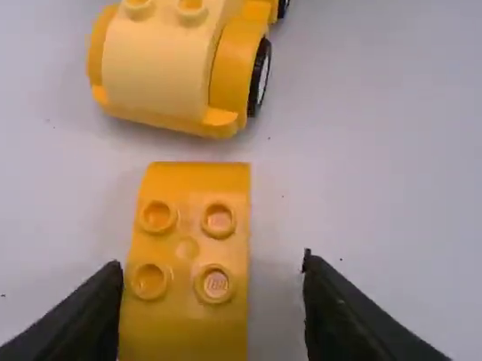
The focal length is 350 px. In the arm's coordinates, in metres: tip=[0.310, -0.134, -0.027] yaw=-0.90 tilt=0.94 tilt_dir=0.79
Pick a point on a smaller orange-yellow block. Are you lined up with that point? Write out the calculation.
Smaller orange-yellow block: at (187, 249)
Where the gripper would land if it went straight down: (214, 277)
Error right in the picture ≈ -0.005 m
Error up in the picture ≈ 0.005 m
Picture right, in the arm's axes = (cos(yaw), sin(yaw)) = (cos(-0.90), sin(-0.90)) = (0.622, -0.783)
Picture up, in the arm's axes = (-sin(yaw), cos(yaw)) = (0.783, 0.622)
Move = error right * picture right + error up * picture up = -0.005 * (0.622, -0.783) + 0.005 * (0.783, 0.622) = (0.001, 0.007) m
New position = tip + move = (0.310, -0.134) + (0.001, 0.007) = (0.311, -0.127) m
Length of the move = sqrt(0.001^2 + 0.007^2) = 0.007 m
Lined up (within 0.02 m)? 0.007 < 0.02, so yes
